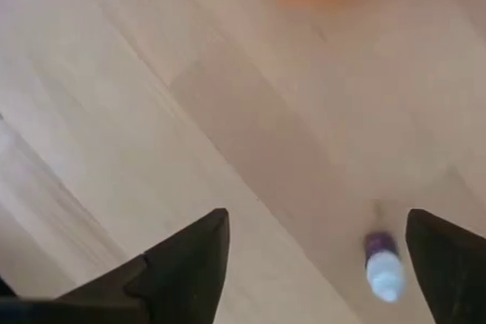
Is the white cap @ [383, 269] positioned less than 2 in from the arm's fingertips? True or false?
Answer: False.
